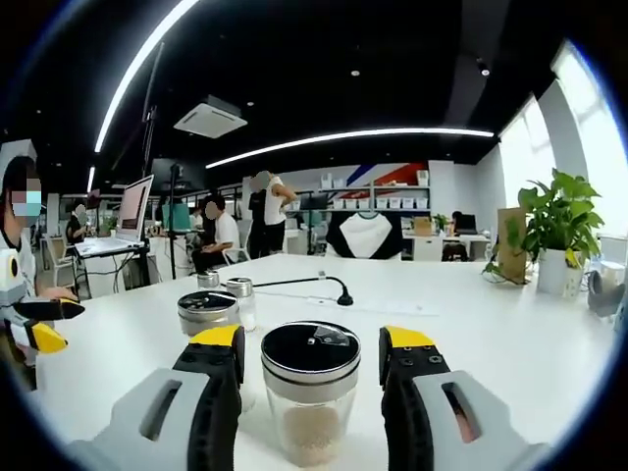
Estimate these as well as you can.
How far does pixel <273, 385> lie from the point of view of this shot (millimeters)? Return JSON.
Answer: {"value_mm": 83}
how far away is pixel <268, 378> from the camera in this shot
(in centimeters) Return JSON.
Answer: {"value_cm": 8.6}
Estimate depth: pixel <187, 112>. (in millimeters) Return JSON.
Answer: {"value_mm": 2134}
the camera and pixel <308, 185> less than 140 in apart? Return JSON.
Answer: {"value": false}
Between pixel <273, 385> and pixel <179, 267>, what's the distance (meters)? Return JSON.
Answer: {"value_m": 2.319}
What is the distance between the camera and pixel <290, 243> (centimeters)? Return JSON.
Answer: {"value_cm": 406.7}
